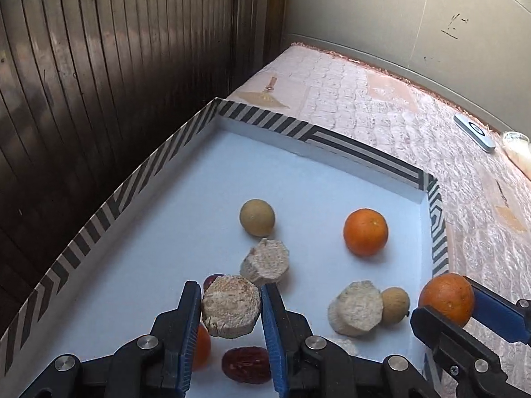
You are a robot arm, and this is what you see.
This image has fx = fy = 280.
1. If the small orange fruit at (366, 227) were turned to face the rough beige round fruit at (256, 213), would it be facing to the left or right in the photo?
left
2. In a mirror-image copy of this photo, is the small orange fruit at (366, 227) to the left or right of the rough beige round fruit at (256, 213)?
left
